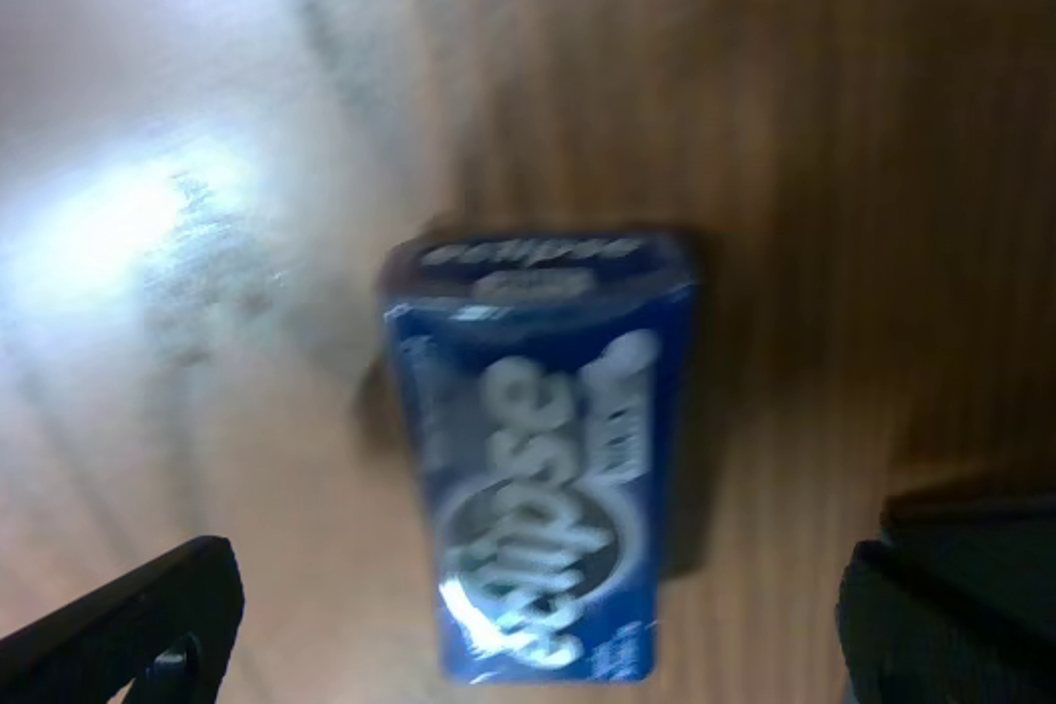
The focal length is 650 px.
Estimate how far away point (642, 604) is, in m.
0.104
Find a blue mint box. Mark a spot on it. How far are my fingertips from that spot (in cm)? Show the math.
Where the fingertips would meet: pixel (527, 575), depth ≈ 9.5 cm
Blue mint box: pixel (536, 319), depth ≈ 7.8 cm
Forward = object depth − fingertip depth = 7.8 − 9.5 = -1.7 cm
Right of the fingertips ≈ 0.1 cm
Down from the fingertips ≈ -3.7 cm
Distance = √(forward² + right² + down²) = √((-1.7)² + 0.1² + (-3.7)²) = 4.1 cm
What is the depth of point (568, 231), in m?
0.096
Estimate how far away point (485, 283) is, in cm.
8.3
